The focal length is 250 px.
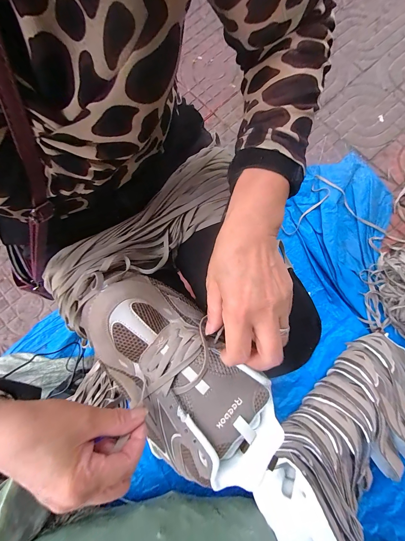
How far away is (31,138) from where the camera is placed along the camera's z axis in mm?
172

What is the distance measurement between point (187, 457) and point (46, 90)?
32.5cm

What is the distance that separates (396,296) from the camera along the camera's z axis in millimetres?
710

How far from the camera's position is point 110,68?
0.15 metres

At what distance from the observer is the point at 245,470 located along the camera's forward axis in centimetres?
26.6

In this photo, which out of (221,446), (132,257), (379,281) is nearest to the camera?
(221,446)

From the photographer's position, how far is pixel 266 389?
260 millimetres

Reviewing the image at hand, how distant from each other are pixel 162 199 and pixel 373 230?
73.6 centimetres

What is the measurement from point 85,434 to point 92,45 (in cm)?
27.1

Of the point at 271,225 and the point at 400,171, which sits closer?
the point at 271,225

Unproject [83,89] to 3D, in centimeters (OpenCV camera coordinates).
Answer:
(-7.7, -11.7, 16.3)

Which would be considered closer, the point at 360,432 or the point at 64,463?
the point at 64,463

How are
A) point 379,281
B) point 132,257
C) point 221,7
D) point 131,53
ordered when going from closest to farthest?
point 131,53 → point 221,7 → point 132,257 → point 379,281

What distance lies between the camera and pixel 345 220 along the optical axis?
2.651ft

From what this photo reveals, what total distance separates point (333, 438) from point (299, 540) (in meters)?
0.18

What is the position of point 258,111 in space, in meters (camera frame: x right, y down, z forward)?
(0.050, -0.143, 0.228)

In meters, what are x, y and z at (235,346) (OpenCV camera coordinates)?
(0.027, 0.063, 0.211)

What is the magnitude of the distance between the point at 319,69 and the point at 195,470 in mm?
392

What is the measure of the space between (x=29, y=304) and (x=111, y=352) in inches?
25.59

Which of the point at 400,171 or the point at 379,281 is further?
the point at 400,171

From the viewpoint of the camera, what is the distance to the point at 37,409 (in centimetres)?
19.8

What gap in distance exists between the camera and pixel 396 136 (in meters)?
0.88

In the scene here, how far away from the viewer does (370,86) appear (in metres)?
0.94
